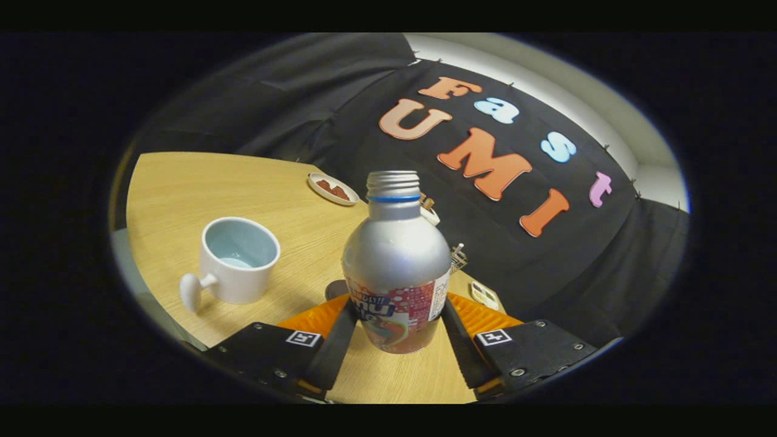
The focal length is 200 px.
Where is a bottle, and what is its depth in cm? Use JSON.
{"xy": [396, 261], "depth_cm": 9.6}
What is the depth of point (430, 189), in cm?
92.5
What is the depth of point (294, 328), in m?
0.085
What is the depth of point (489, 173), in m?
0.821
